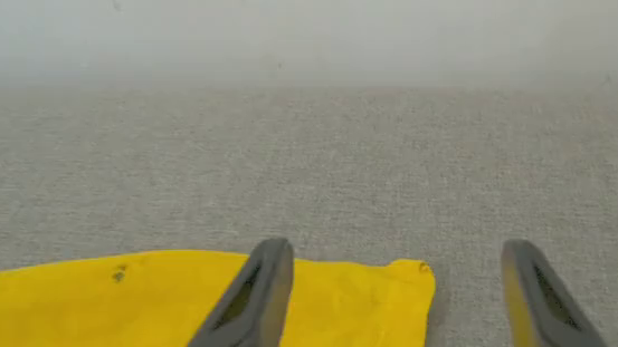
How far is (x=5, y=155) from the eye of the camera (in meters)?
0.334

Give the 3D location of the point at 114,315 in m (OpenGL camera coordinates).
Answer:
(-0.073, -0.054, -0.221)

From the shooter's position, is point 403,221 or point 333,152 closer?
point 403,221

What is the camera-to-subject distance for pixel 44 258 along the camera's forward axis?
0.875 ft

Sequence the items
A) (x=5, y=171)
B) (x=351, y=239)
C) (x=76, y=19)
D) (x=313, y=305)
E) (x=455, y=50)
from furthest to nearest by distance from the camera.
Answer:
1. (x=76, y=19)
2. (x=455, y=50)
3. (x=5, y=171)
4. (x=351, y=239)
5. (x=313, y=305)

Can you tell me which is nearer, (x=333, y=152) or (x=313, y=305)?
(x=313, y=305)

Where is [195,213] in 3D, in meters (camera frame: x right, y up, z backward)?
(-0.053, -0.019, -0.273)

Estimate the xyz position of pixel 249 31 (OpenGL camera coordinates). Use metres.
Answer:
(-0.046, 0.114, -0.458)

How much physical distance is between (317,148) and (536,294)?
0.715 ft

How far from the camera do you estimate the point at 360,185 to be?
272 mm

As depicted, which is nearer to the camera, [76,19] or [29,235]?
[29,235]

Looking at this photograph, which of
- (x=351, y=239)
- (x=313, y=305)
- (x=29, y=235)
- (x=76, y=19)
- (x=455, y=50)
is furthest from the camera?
(x=76, y=19)

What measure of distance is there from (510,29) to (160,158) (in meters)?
0.267

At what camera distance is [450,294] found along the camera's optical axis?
0.718 feet

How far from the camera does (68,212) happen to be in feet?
0.947

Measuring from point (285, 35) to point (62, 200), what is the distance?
224mm

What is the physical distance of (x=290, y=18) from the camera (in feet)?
1.440

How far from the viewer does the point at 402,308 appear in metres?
0.208

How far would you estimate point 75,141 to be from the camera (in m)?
0.336

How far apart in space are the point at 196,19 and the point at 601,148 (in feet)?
1.072

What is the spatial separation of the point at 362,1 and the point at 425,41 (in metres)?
0.058

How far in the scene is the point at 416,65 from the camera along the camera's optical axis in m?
0.445

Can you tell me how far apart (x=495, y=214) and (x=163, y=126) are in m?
0.199
